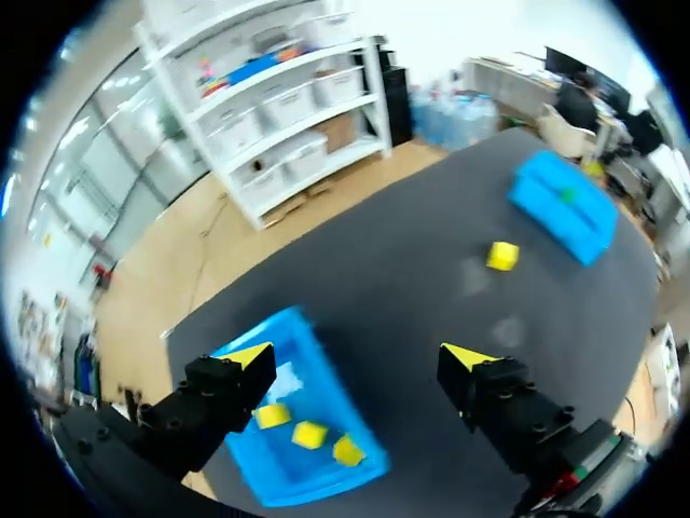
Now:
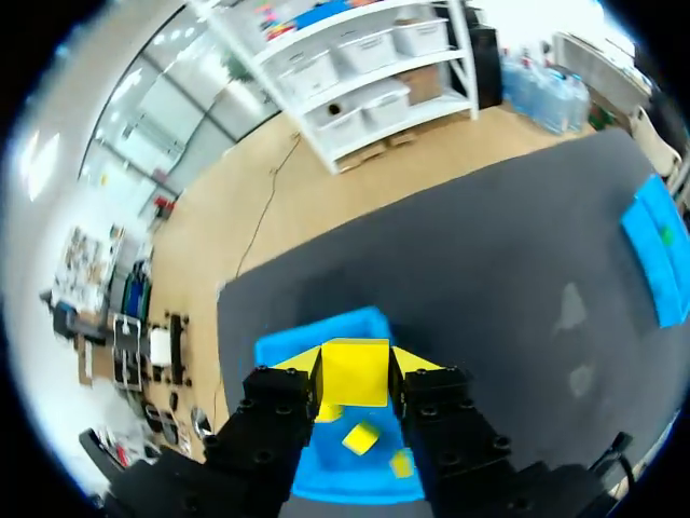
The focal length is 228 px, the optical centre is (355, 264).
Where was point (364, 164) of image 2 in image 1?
[287, 217]
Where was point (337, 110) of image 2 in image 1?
[261, 167]
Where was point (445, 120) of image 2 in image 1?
[360, 164]
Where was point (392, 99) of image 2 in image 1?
[311, 150]
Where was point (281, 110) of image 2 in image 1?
[210, 170]
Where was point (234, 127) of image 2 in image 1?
[165, 190]
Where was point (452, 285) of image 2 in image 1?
[363, 284]
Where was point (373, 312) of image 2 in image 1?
[296, 312]
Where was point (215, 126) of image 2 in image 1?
[148, 188]
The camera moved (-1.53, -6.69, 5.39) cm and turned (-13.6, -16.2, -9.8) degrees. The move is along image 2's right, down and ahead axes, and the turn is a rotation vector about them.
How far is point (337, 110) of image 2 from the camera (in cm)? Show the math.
Match in image 1: (261, 167)
Lens distortion: too large to triangulate
Estimated depth: about 103.4 cm
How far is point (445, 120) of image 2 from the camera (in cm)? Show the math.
Match in image 1: (360, 164)
Lens distortion: too large to triangulate
Estimated depth: about 129.7 cm
